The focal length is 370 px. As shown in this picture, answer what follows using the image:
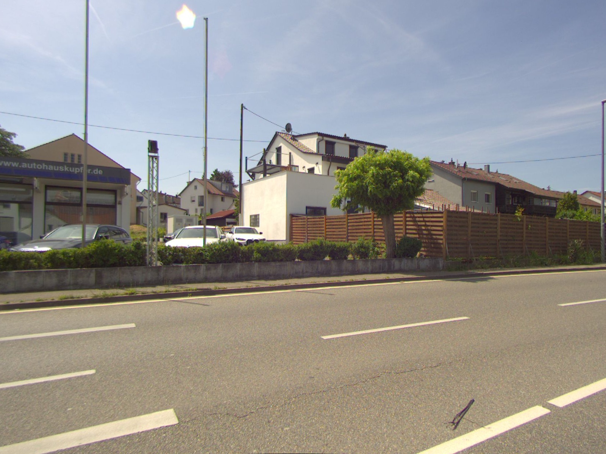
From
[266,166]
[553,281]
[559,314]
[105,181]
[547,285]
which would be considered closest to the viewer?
[559,314]

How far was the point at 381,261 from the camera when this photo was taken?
1279cm

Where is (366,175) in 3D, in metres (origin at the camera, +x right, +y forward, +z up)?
(2.15, 12.85, 1.69)

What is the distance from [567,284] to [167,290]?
35.3 ft

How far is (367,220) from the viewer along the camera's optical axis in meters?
17.3

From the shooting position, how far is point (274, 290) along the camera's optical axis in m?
8.65

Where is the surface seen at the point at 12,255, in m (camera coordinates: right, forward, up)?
(-6.37, 8.06, -0.59)

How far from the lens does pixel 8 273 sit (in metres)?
7.80

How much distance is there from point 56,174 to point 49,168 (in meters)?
0.35

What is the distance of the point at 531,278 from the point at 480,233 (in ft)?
12.0

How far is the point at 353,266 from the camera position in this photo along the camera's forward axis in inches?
482

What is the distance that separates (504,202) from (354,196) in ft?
128

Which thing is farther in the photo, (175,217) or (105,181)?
(175,217)

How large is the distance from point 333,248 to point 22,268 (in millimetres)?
8131

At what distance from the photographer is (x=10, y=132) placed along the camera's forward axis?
1444 inches

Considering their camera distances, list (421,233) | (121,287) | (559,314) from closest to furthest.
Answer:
1. (559,314)
2. (121,287)
3. (421,233)

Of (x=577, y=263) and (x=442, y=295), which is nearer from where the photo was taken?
(x=442, y=295)

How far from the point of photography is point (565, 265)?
1547cm

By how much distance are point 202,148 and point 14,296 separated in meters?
5.59

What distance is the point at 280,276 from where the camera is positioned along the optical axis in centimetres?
1060

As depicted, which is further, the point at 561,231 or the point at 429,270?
the point at 561,231

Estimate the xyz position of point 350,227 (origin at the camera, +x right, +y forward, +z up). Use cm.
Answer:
(231, 1844, -4)

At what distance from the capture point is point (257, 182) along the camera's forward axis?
88.1ft
